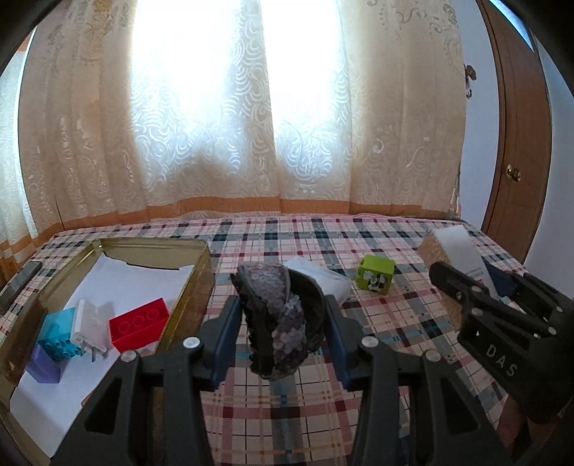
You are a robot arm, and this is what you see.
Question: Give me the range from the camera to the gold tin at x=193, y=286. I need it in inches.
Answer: Around 7.3 inches.

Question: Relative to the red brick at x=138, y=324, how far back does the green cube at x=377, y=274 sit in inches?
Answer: Close to 2.9 inches.

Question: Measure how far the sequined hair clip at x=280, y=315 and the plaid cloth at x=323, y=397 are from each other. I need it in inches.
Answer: Looks like 3.6 inches.

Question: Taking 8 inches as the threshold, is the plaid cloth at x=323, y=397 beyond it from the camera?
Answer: no

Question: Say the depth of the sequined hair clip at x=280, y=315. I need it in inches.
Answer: Estimated at 4.2 inches.

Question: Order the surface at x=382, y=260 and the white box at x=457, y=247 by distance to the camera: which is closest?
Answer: The white box at x=457, y=247 is nearer.

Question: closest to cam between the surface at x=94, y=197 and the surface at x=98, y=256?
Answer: The surface at x=98, y=256 is closest.

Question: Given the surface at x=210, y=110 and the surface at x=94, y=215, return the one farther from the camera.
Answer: The surface at x=94, y=215 sits farther back.

